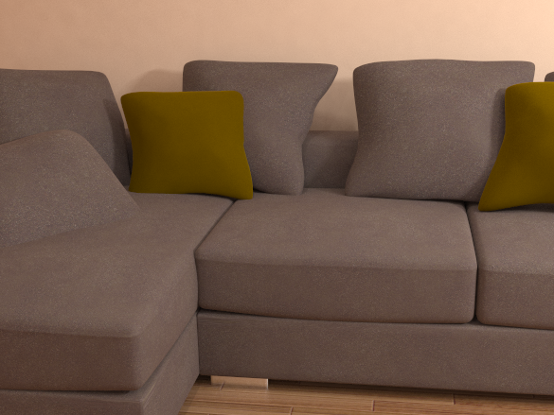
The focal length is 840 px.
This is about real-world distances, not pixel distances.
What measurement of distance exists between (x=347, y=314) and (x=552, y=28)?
1.90 m

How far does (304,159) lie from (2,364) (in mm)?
1805

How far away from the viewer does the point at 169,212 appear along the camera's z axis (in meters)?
3.38

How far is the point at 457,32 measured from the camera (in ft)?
13.3

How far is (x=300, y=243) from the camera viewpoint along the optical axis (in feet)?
9.88

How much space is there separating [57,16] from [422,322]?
2.55 metres

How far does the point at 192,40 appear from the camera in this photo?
14.0 ft

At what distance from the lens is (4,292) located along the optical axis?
2576 millimetres

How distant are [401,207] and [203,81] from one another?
1.15m

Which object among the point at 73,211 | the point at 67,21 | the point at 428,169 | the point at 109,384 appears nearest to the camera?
the point at 109,384

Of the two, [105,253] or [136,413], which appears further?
[105,253]

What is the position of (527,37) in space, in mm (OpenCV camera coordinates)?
(1182, -801, 4007)

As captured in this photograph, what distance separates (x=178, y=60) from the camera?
4298 millimetres

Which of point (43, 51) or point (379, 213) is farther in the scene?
point (43, 51)

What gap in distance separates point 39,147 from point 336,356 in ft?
4.58

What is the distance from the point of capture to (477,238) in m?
3.09

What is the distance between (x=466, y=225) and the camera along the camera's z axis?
3.22 m

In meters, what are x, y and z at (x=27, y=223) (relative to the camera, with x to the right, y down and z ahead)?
(-0.90, 0.06, 3.01)

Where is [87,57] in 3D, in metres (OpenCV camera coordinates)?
(-0.98, -0.78, 4.36)

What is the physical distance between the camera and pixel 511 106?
343 centimetres

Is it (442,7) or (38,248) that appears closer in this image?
(38,248)

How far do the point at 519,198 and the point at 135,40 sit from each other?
2.11 m

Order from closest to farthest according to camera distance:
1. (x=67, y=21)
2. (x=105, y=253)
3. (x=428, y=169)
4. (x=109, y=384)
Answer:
(x=109, y=384), (x=105, y=253), (x=428, y=169), (x=67, y=21)
